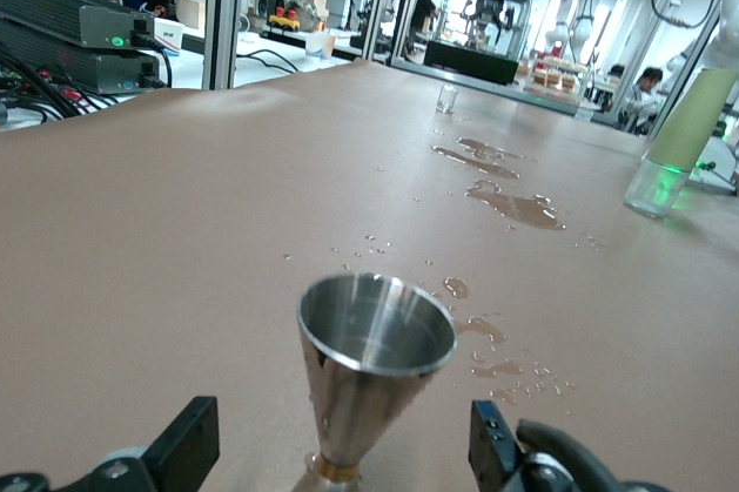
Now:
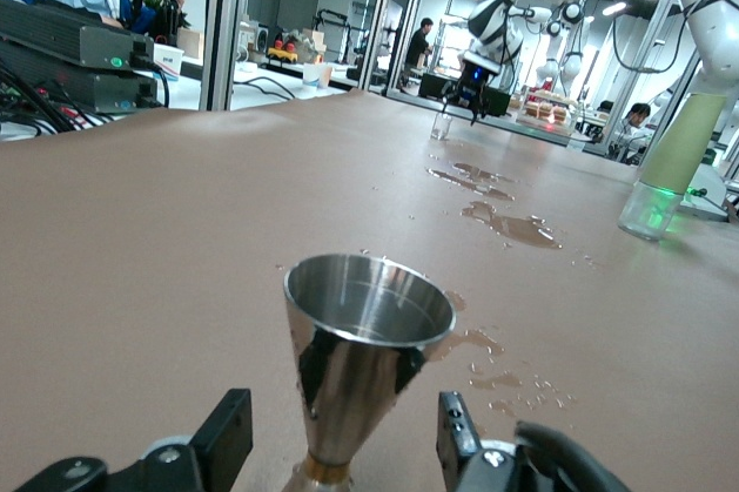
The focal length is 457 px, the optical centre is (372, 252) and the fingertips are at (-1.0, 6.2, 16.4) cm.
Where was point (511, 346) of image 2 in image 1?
[513, 334]
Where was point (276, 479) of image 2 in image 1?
[290, 469]
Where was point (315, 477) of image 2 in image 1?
[327, 475]
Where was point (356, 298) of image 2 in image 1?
[365, 314]
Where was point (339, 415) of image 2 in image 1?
[349, 427]
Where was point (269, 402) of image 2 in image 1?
[281, 393]
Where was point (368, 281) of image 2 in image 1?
[376, 297]
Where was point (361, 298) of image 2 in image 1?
[369, 314]
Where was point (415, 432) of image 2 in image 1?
[418, 420]
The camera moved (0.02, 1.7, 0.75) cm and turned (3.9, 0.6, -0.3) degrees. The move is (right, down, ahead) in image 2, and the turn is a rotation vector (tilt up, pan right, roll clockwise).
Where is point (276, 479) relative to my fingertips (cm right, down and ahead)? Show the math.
Match in image 1: (290, 469)
Lens distortion: small
Without the rotation = (290, 469) rotated by (-3.9, -0.6, 0.3) degrees = (281, 508)
Parallax in y = 508 - 479 = 29 px
Pixels from centre = 508 - 252 = 256 px
Depth = (focal length × move down - pixels from centre × move ahead) / parallax = (457 × 1.7 - 256 × 0.75) / 29 = (776.9 - 192) / 29 = 584.9 / 29 = 20.2 cm
Right of the camera = (x - centre x) × depth / focal length = (276 - 372) × 20.2 / 457 = -4.2 cm
Down from the camera = (y - centre y) × depth / focal length = (479 - 252) × 20.2 / 457 = 10.0 cm
Offset = (right, down, depth) - fingertips = (-4.2, 10.0, 20.2) - (-1.0, 6.2, 16.4) = (-3.2, 3.8, 3.8) cm
Between the fingers? no
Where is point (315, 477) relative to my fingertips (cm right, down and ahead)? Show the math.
Match in image 1: (327, 475)
Lens distortion: small
Without the rotation = (327, 475) rotated by (-3.9, -0.6, 0.3) degrees = (319, 515)
Parallax in y = 515 - 477 = 38 px
Pixels from centre = 515 - 252 = 263 px
Depth = (focal length × move down - pixels from centre × move ahead) / parallax = (457 × 1.7 - 263 × 0.75) / 38 = (776.9 - 197.25) / 38 = 579.65 / 38 = 15.3 cm
Right of the camera = (x - centre x) × depth / focal length = (315 - 372) × 15.3 / 457 = -1.9 cm
Down from the camera = (y - centre y) × depth / focal length = (477 - 252) × 15.3 / 457 = 7.5 cm
Offset = (right, down, depth) - fingertips = (-1.9, 7.5, 15.3) - (-1.0, 6.2, 16.4) = (-0.9, 1.3, -1.1) cm
Between the fingers? maybe
